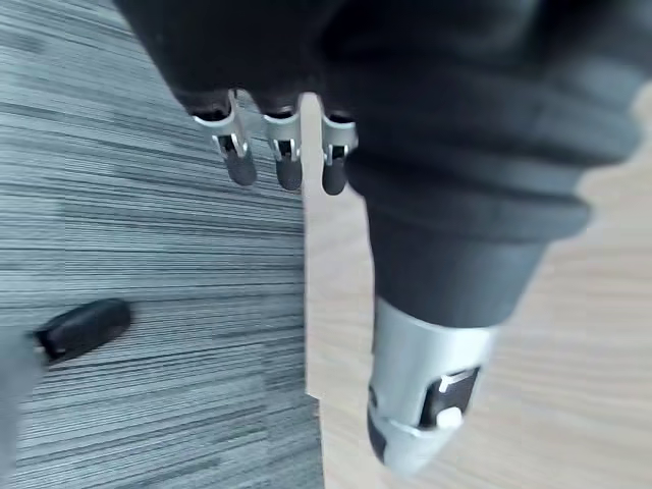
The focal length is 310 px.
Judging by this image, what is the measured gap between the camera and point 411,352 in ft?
0.216

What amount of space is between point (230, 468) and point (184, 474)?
0.074 metres

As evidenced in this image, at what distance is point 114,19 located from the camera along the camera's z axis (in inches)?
22.00

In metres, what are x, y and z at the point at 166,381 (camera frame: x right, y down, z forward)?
(-0.277, 0.212, 0.510)

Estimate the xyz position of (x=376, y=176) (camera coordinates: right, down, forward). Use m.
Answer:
(0.007, -0.013, 0.054)

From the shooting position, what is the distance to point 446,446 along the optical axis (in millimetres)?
354

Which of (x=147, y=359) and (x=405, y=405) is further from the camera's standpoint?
(x=147, y=359)

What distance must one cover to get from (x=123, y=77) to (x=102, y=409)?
55.7 cm

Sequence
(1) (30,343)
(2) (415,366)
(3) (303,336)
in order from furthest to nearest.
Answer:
(3) (303,336)
(1) (30,343)
(2) (415,366)

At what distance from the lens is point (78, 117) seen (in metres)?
0.507

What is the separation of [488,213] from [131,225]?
23.51 inches

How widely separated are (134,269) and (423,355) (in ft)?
1.861

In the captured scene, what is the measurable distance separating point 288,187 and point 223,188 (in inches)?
19.25

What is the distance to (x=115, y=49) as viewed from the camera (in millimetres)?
553

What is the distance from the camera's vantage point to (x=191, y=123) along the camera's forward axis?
600mm

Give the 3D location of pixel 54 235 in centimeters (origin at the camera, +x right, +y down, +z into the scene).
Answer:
(-42.3, -2.6, 46.5)

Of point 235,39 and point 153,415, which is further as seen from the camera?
point 153,415

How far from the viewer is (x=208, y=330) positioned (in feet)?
1.819

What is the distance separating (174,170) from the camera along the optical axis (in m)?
0.571

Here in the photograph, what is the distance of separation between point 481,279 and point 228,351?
1.921 ft

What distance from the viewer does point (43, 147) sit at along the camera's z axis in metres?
0.476

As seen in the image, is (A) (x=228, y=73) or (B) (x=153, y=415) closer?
(A) (x=228, y=73)

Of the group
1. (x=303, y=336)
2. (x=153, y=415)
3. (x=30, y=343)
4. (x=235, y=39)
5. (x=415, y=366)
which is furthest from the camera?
(x=303, y=336)
